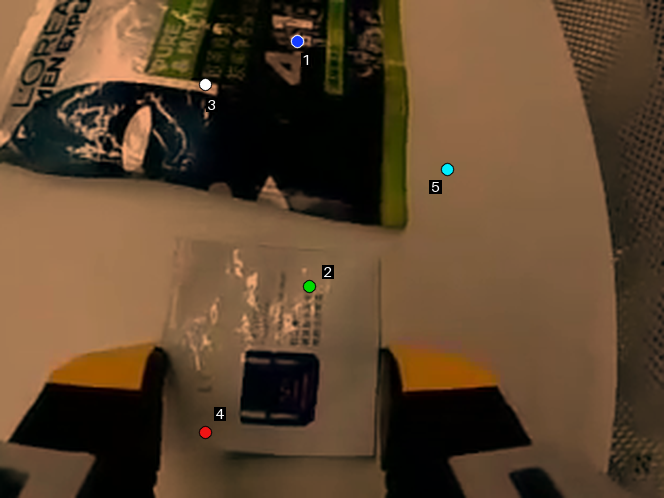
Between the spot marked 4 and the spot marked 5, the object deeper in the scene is the spot marked 5.
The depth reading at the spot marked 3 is 5.7 inches.
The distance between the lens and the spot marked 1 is 6.1 inches.
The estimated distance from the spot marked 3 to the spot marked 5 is 3.6 inches.
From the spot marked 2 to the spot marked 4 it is 2.2 inches.
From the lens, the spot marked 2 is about 5.5 inches away.
